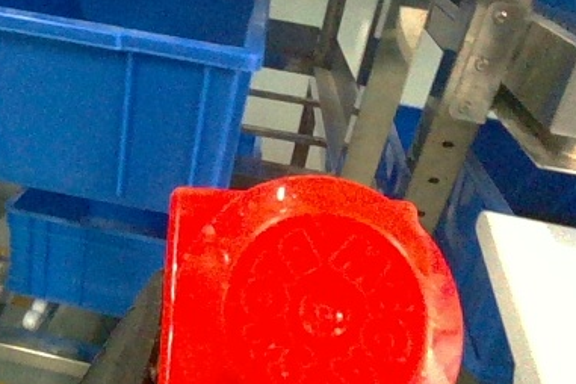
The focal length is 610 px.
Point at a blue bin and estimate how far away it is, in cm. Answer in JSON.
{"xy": [65, 71], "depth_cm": 52.1}
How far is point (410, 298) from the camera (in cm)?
6.2
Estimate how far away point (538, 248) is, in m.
0.535
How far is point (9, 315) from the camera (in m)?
1.341
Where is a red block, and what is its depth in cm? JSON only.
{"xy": [313, 324], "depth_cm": 6.4}
